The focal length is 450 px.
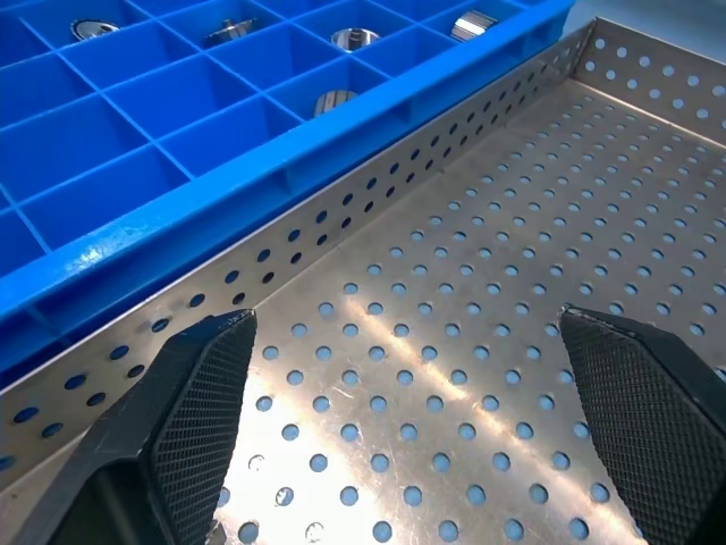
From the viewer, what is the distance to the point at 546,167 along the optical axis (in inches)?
10.77

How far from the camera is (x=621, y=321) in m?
0.084

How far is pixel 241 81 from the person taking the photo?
0.758 feet

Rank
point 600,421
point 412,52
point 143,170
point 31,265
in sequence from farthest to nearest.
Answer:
1. point 412,52
2. point 143,170
3. point 31,265
4. point 600,421

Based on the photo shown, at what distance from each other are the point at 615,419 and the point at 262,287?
5.81 inches

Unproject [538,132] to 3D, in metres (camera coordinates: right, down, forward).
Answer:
(0.121, -0.091, 0.295)

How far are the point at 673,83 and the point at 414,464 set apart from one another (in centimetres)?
30.9

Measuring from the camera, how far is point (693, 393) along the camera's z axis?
0.063m

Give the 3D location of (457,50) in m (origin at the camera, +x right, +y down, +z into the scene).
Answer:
(0.052, -0.113, 0.230)

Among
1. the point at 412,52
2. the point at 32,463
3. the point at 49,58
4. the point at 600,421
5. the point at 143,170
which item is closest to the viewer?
the point at 600,421

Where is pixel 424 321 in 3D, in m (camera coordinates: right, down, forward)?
(0.031, 0.023, 0.202)

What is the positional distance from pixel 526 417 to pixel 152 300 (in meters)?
0.148

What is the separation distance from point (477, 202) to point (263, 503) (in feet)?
0.601

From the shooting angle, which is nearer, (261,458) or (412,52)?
(261,458)

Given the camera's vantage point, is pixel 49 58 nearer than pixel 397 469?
No

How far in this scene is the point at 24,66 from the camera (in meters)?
0.225

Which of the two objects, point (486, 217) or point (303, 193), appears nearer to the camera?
point (303, 193)

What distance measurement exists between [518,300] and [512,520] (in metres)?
0.096

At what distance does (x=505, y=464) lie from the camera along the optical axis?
16.6cm

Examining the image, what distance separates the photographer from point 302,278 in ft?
0.695

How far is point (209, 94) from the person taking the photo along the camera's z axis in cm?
25.7

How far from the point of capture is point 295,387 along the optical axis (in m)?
0.180

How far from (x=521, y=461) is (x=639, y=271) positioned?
127 millimetres
